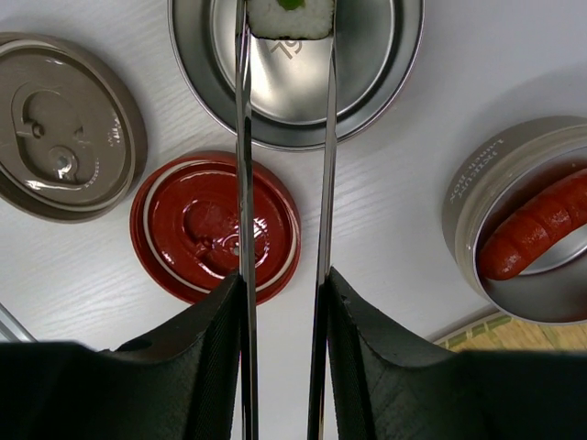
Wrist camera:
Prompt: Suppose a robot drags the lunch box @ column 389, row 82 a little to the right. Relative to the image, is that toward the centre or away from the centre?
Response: Away from the centre

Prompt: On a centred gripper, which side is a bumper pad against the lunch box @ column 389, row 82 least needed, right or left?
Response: Left

